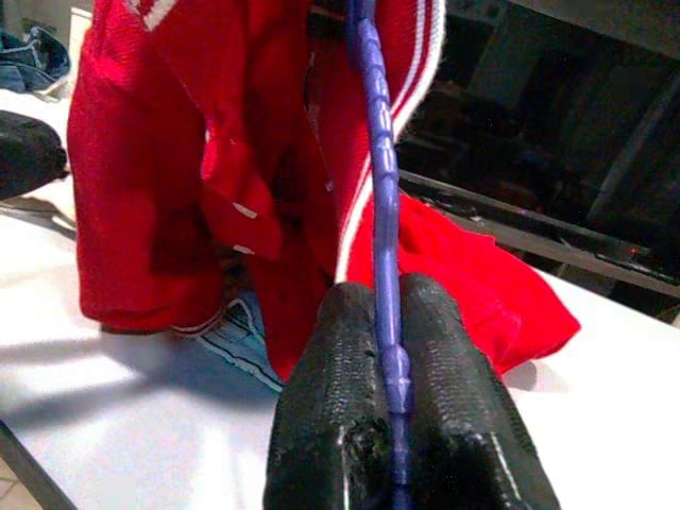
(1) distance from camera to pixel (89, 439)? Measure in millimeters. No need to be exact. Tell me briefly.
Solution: Roughly 177 millimeters from the viewpoint.
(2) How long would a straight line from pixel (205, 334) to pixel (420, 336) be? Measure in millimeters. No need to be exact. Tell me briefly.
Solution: Best guess: 215 millimeters.
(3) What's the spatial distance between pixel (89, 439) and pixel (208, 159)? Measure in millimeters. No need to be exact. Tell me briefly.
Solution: It comes to 128 millimeters.
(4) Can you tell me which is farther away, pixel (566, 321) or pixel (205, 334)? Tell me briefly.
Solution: The more distant is pixel (566, 321).
